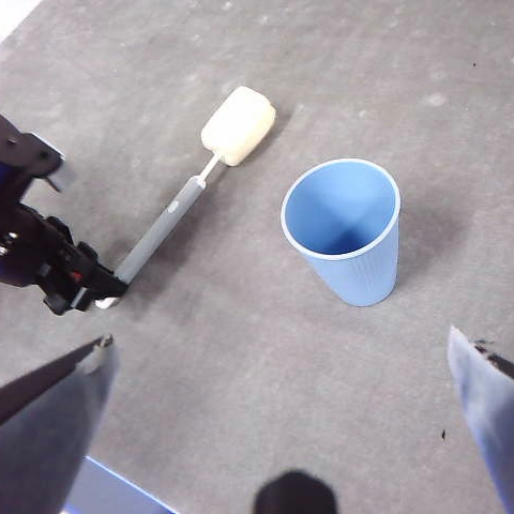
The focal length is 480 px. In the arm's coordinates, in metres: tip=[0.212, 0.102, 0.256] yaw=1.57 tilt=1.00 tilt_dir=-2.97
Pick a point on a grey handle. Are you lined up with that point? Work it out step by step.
Grey handle: pixel (195, 186)
Where the gripper would land if it went straight down: (375, 494)
Error right in the picture ≈ -0.156 m
Error up in the picture ≈ 0.289 m
Picture right, in the arm's axes = (cos(yaw), sin(yaw)) = (cos(1.57), sin(1.57)) = (0.001, 1.000)
Picture up, in the arm's axes = (-sin(yaw), cos(yaw)) = (-1.000, 0.001)
Move = error right · picture right + error up · picture up = -0.156 · (0.001, 1.000) + 0.289 · (-1.000, 0.001) = (-0.289, -0.156) m
New position = tip + move = (0.212, 0.102) + (-0.289, -0.156) = (-0.077, -0.054) m
Distance to move = √((-0.289)² + (-0.156)²) = 0.328 m
Lined up (within 0.02 m)? 0.328 ≥ 0.02, so no
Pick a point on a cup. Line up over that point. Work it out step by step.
Cup: pixel (342, 206)
Where the gripper would land if it went straight down: (375, 494)
Error right in the picture ≈ -0.001 m
Error up in the picture ≈ 0.198 m
Picture right, in the arm's axes = (cos(yaw), sin(yaw)) = (cos(1.57), sin(1.57)) = (0.001, 1.000)
Picture up, in the arm's axes = (-sin(yaw), cos(yaw)) = (-1.000, 0.001)
Move = error right · picture right + error up · picture up = -0.001 · (0.001, 1.000) + 0.198 · (-1.000, 0.001) = (-0.198, -0.001) m
New position = tip + move = (0.212, 0.102) + (-0.198, -0.001) = (0.014, 0.101) m
Distance to move = √((-0.198)² + (-0.001)²) = 0.198 m
Lined up to begin with (within 0.02 m)? 0.198 ≥ 0.02, so no
